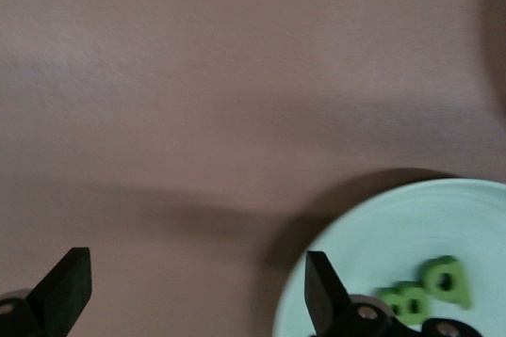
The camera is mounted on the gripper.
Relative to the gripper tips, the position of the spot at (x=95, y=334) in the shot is lower.
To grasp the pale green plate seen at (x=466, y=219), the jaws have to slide right.
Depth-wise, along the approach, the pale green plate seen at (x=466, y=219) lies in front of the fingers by 0.054 meters.
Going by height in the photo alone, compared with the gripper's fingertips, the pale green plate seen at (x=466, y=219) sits higher.
